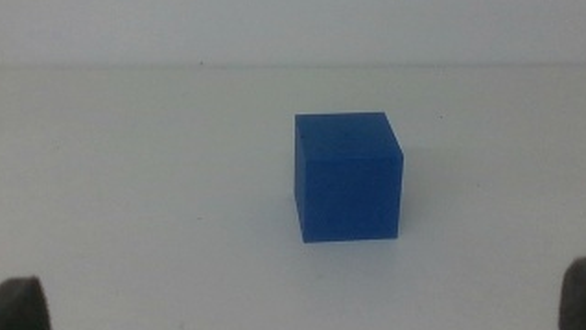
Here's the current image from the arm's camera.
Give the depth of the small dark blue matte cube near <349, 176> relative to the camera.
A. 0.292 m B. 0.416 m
B. 0.416 m
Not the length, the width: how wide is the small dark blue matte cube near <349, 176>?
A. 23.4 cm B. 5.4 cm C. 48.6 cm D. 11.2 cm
B. 5.4 cm
